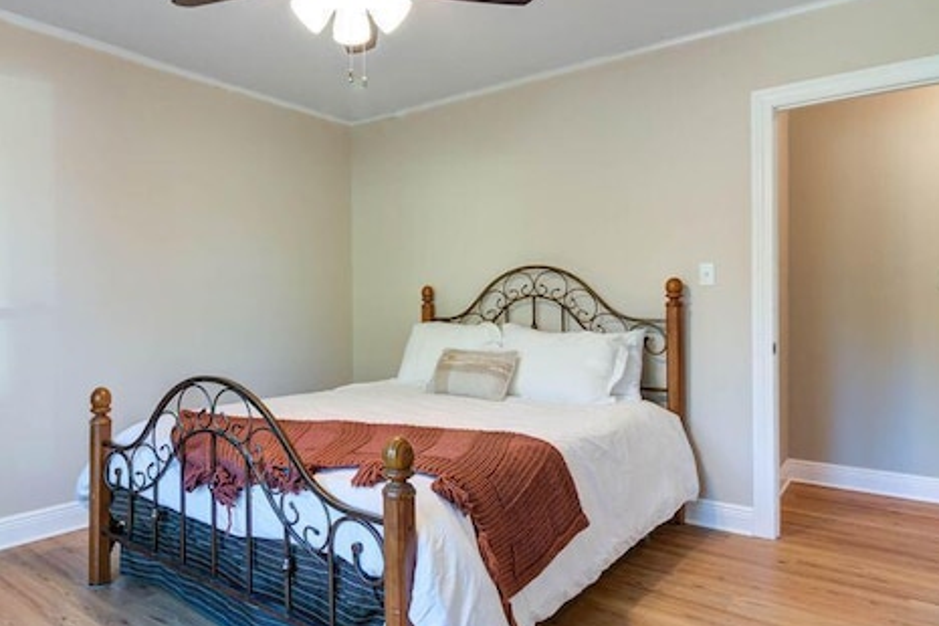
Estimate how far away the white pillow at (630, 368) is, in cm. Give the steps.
Opposite edges: (629, 330), (629, 399)
Physical size ≈ 33.2 cm
Apparent size = 399 - 330 = 69 px
Focal length ≈ 670 px
Depth = focal length × physical size / apparent size = 670 × 33.2 / 69 = 322.4 cm
